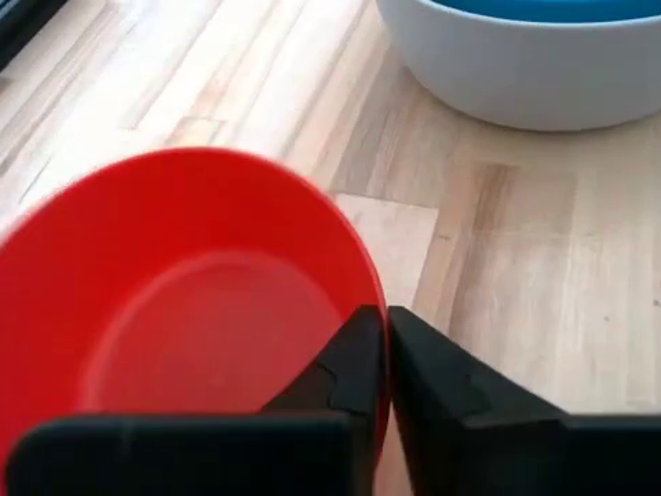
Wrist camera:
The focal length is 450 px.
* **the spot at (x=17, y=68) depth (from camera):** 0.291 m
* **camera depth of the spot at (x=654, y=141):** 0.168 m
* **estimated depth of the spot at (x=192, y=228):** 0.149 m
* **spatial distance the spot at (x=119, y=222) to the spot at (x=198, y=280):** 0.031 m
* **estimated depth of the spot at (x=88, y=296):** 0.145 m
* **straight-line distance the spot at (x=654, y=141) to the spot at (x=17, y=68):** 0.357 m
